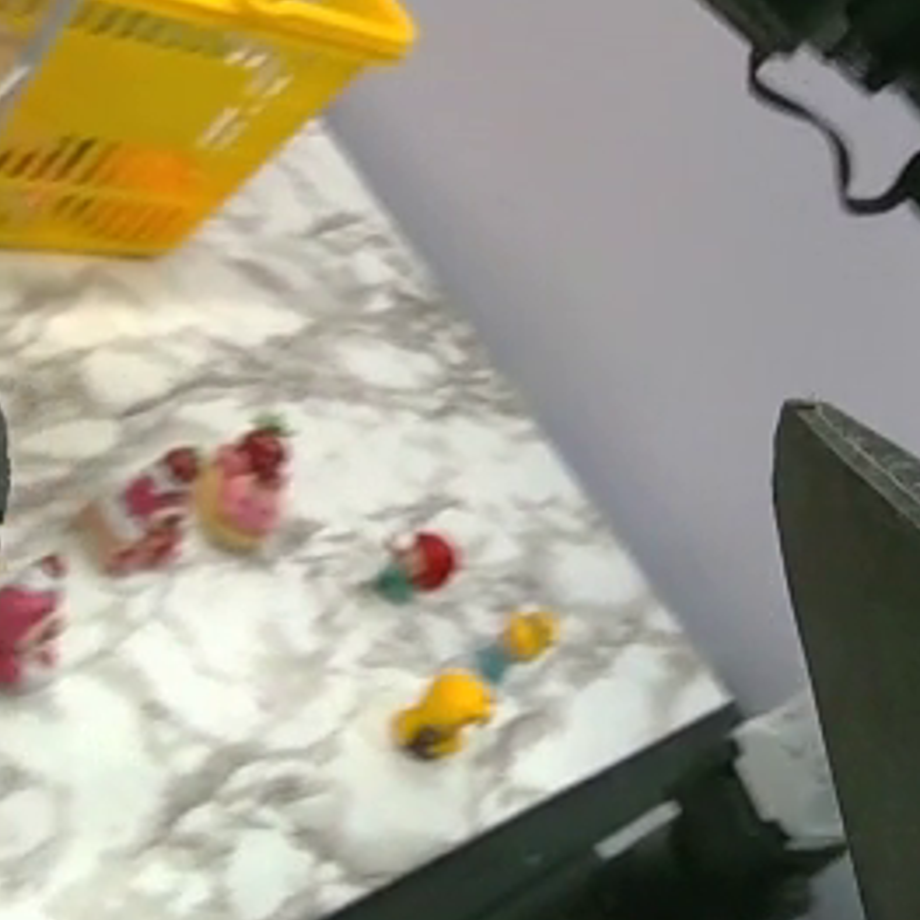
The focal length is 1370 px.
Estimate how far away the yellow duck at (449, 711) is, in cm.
81.1
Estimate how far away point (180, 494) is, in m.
0.728
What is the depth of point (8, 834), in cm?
58.7
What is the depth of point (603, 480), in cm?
113.2
